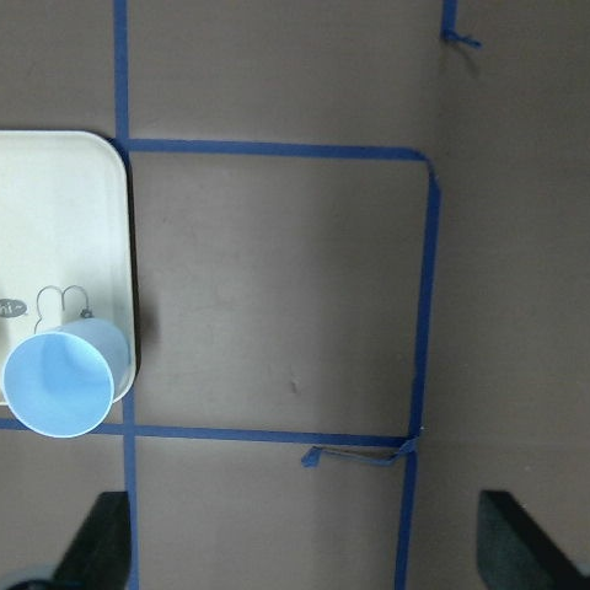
In image terms, is the tray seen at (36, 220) left of the end effector? -> yes
How far should the end effector advance along its axis to be level with the tray (cm)? Round it. Write numbers in words. -> twenty-nine centimetres
Is the light blue cup sitting left or right of the fingertips? -> left
Question for the scene: gripper goes 10 centimetres ahead in its facing direction — is the light blue cup still beyond it? -> yes
